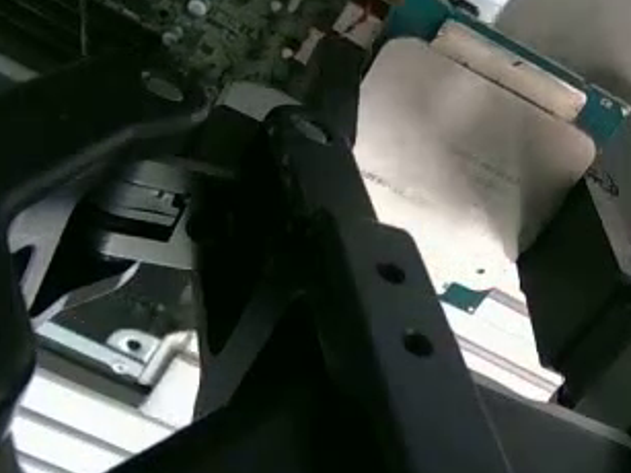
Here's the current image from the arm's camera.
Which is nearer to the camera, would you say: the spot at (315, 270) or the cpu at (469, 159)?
the spot at (315, 270)
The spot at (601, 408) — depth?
approx. 11.1 centimeters
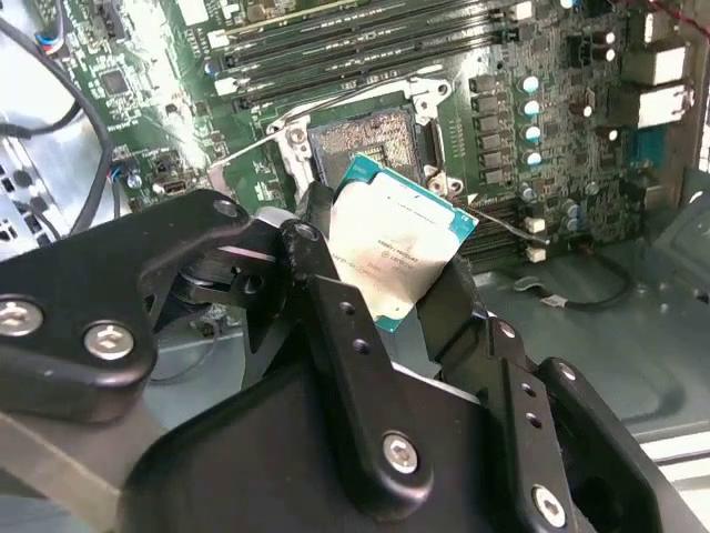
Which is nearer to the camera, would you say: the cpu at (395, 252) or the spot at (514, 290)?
the cpu at (395, 252)
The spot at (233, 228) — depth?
approx. 10.3 centimeters
